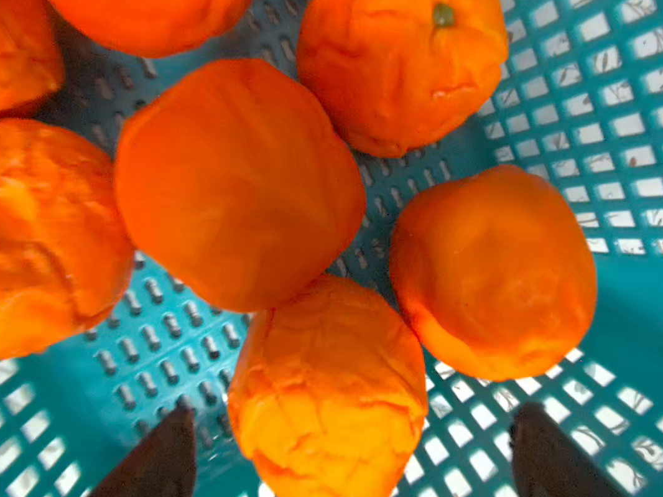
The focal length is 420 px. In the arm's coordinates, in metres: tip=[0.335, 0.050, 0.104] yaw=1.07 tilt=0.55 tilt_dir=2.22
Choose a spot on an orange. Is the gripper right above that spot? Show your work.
Orange: at (327, 400)
Going straight down, the gripper lands at: (341, 387)
Error right in the image: about -0.005 m
Error up in the image: about -0.003 m
Image right, in the arm's axes = (cos(yaw), sin(yaw)) = (cos(1.07), sin(1.07)) = (0.480, 0.877)
Image up, in the arm's axes = (-sin(yaw), cos(yaw)) = (-0.877, 0.480)
Move = error right * image right + error up * image up = -0.005 * (0.480, 0.877) + (-0.003) * (-0.877, 0.480) = (0.000, -0.006) m
Target = tip + move = (0.335, 0.050) + (0.000, -0.006) = (0.335, 0.044) m
Distance to move = sqrt(0.000^2 + (-0.006)^2) = 0.006 m
Lined up (within 0.02 m)? 0.006 < 0.02, so yes
